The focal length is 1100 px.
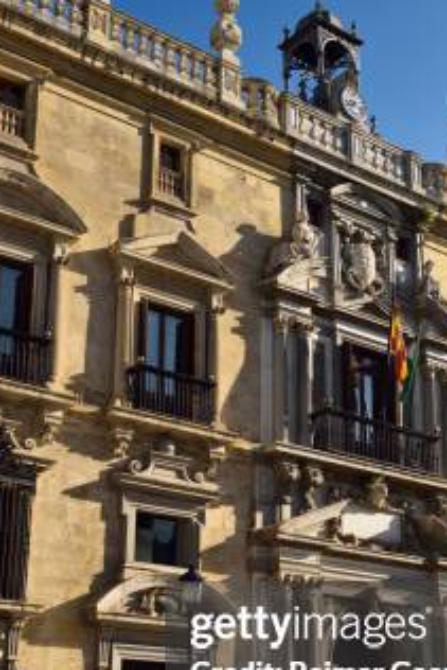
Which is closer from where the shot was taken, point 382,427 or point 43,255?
point 43,255

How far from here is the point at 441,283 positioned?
24990mm

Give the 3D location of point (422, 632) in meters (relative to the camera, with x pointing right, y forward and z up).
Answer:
(3.95, 21.24, -5.89)

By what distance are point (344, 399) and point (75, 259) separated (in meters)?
6.29

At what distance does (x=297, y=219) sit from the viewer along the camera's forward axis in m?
22.4

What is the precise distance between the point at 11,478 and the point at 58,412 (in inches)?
55.8

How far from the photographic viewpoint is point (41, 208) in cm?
1867

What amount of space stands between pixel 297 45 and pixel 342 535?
13449mm

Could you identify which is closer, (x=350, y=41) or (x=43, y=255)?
(x=43, y=255)

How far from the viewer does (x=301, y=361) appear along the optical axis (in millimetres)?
21225

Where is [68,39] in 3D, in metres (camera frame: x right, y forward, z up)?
(-2.72, 20.04, 5.20)

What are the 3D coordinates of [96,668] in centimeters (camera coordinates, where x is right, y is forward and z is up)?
(-196, 1663, -514)

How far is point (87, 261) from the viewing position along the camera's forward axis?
1902 cm

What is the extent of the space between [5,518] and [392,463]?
339 inches

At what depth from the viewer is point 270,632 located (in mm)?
18859

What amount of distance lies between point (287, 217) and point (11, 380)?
7840mm

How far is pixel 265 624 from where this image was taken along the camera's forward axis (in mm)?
18843

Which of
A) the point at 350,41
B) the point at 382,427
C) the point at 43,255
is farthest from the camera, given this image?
the point at 350,41

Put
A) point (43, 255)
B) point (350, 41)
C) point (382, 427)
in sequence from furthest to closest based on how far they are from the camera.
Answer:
1. point (350, 41)
2. point (382, 427)
3. point (43, 255)

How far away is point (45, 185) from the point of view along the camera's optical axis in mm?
18651

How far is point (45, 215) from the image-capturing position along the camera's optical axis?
18.7 metres

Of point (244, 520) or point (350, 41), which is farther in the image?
point (350, 41)

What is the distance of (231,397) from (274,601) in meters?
3.77
